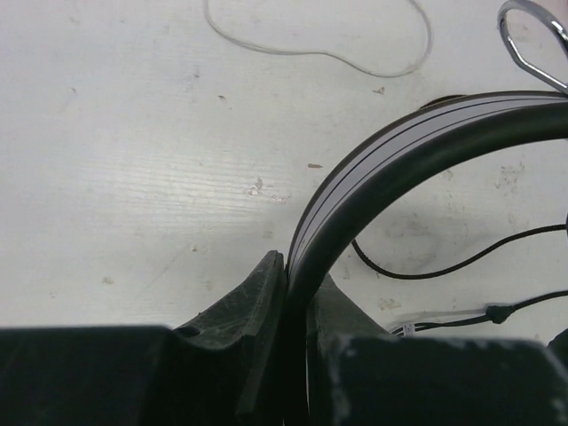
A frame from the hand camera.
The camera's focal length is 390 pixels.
**Please report the distance between the lens and point [141, 67].
A) 0.18 meters
B) 0.32 meters
C) 0.10 meters
D) 0.57 meters**
B)

**So how far away from us is point [447, 214] in this picture?
A) 0.22 meters
B) 0.35 meters**
B)

**Judging from the image, how far is point [141, 67] from point [229, 279]?
A) 0.43 meters
B) 0.19 meters
C) 0.28 meters
D) 0.13 meters**
B)

**Is point [294, 110] less than 0.48 meters away from where the picture was taken?
A) Yes
B) No**
A)

**Point [229, 279] is how far from the camera?
A) 0.33 meters
B) 1.39 meters
C) 0.67 meters
D) 0.16 meters**
A)

**How far from the camera would you say point [308, 146] is?
A) 0.51 meters
B) 0.34 meters
C) 0.76 meters**
B)

